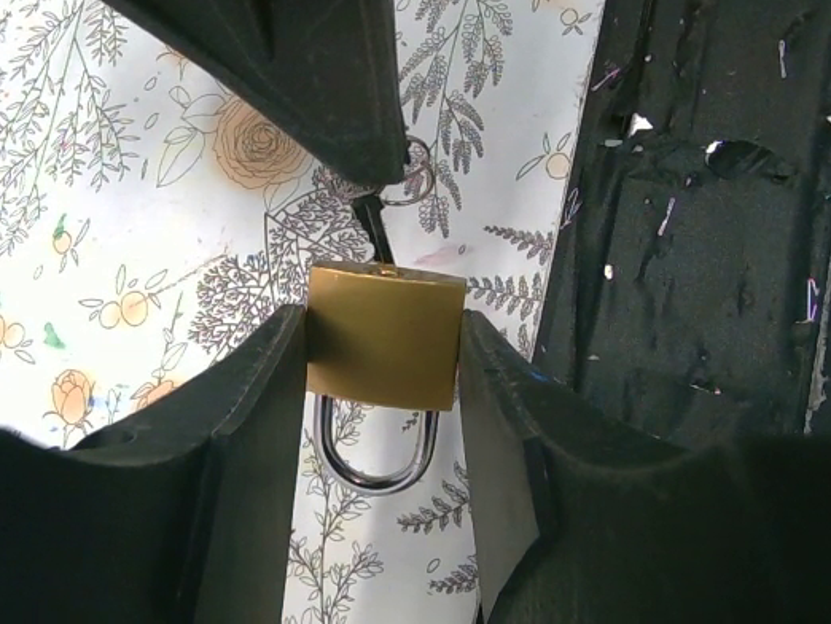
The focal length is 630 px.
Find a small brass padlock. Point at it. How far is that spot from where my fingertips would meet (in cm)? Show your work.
Where the fingertips would meet: at (382, 323), depth ≈ 14.9 cm
Small brass padlock: at (381, 320), depth ≈ 14.2 cm
Forward = object depth − fingertip depth = 14.2 − 14.9 = -0.7 cm
Right of the fingertips ≈ 0.0 cm
Down from the fingertips ≈ -0.1 cm
Distance = √(forward² + right² + down²) = √((-0.7)² + 0.0² + (-0.1)²) = 0.7 cm
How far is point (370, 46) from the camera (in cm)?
11.5
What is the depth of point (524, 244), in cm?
19.8
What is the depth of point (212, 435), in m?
0.07
